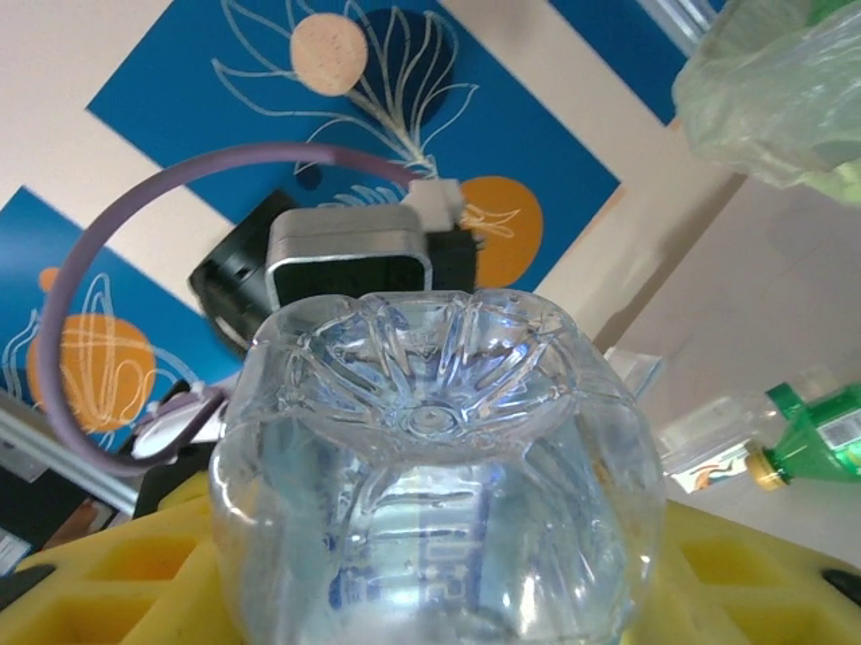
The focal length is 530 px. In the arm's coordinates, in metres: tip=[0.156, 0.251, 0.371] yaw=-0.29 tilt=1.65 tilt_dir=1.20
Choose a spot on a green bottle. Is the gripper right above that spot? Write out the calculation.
Green bottle: at (807, 430)
Going straight down, the gripper lands: below the picture
Gap right in the picture ~ 0.075 m
Gap up in the picture ~ 0.261 m
Picture right, in the arm's axes = (cos(yaw), sin(yaw)) = (cos(-0.29), sin(-0.29)) = (0.958, -0.286)
Picture up, in the arm's axes = (-sin(yaw), cos(yaw)) = (0.286, 0.958)
Move = gap right * picture right + gap up * picture up = 0.075 * (0.958, -0.286) + 0.261 * (0.286, 0.958) = (0.146, 0.229) m
New position = tip + move = (0.156, 0.251) + (0.146, 0.229) = (0.302, 0.480) m
Length of the move = sqrt(0.146**2 + 0.229**2) = 0.272 m
Lined up (within 0.02 m)? 0.272 >= 0.02, so no
